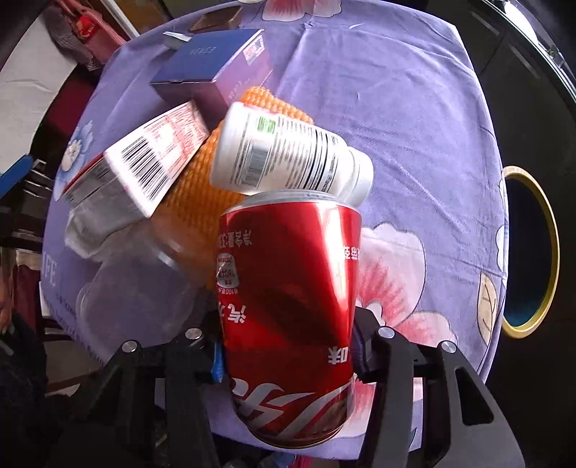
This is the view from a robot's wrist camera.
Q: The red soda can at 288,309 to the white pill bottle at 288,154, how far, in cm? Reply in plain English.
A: Around 6.7 cm.
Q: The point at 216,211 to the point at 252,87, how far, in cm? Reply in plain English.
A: Around 10.8 cm.
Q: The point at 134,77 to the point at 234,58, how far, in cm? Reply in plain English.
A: Around 24.6 cm.
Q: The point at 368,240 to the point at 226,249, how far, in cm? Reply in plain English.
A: Around 9.6 cm.
